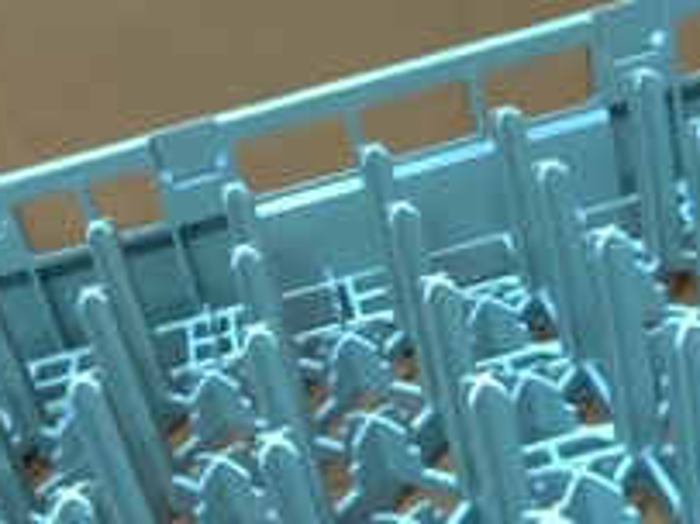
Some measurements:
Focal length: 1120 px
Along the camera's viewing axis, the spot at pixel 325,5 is 582 mm out.
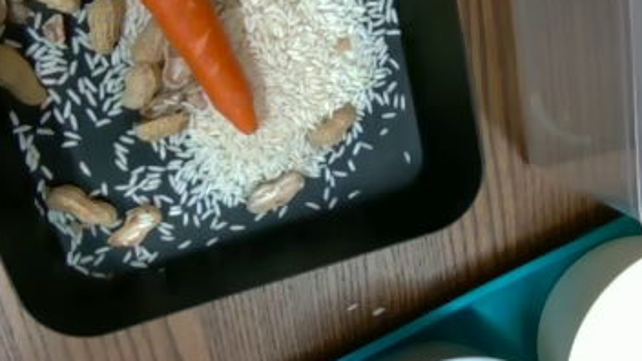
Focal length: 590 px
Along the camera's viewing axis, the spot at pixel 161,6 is 213 mm out.
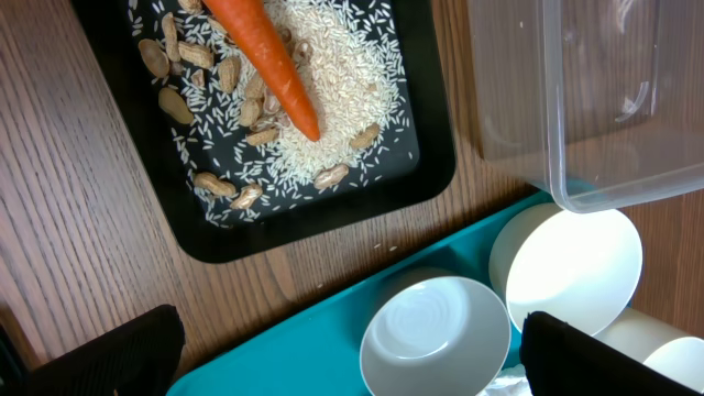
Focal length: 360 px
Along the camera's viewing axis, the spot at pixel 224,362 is 287 mm out.
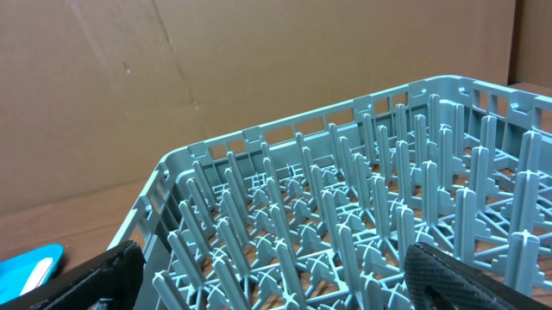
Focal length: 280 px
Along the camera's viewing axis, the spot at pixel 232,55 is 543 mm out.
